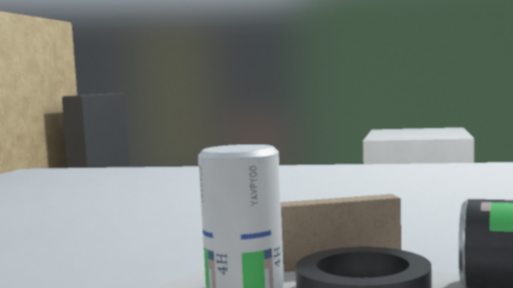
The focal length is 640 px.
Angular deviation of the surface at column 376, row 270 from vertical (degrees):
0
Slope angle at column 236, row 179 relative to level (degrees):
90
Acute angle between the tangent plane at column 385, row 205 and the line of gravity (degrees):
0
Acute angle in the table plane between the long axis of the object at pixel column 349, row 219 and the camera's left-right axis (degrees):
8
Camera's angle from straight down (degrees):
85
